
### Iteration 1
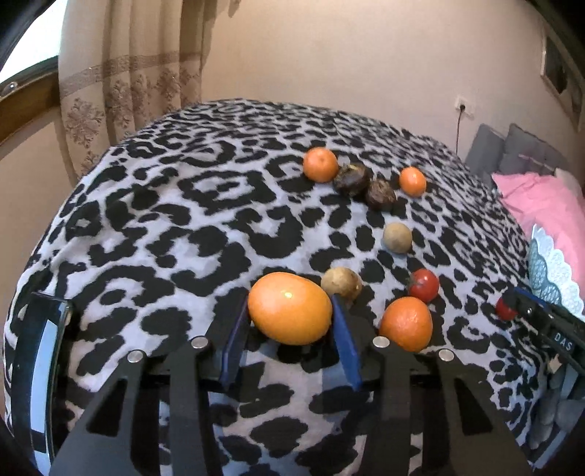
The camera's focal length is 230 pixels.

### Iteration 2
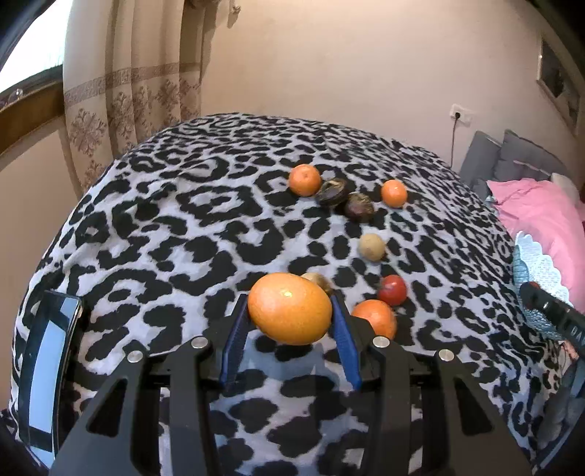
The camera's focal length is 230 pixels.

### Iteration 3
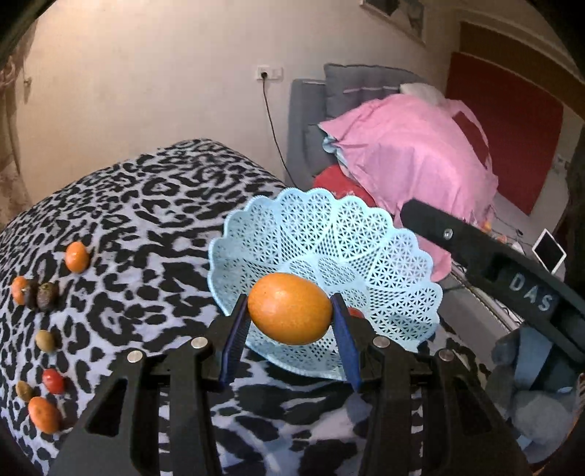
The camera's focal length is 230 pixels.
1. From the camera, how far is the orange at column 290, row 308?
98 mm
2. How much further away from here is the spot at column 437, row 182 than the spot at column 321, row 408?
613 mm
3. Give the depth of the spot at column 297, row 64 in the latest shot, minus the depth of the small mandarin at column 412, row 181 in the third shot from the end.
834 mm
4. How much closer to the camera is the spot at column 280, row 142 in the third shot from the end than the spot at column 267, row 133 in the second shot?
117 mm
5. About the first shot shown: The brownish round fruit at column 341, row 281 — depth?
140 mm
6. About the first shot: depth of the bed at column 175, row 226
176 mm
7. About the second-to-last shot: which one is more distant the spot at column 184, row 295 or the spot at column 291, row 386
the spot at column 184, row 295
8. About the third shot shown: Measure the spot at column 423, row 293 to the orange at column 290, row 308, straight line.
169 mm
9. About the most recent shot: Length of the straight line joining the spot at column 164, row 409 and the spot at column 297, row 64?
1575 mm
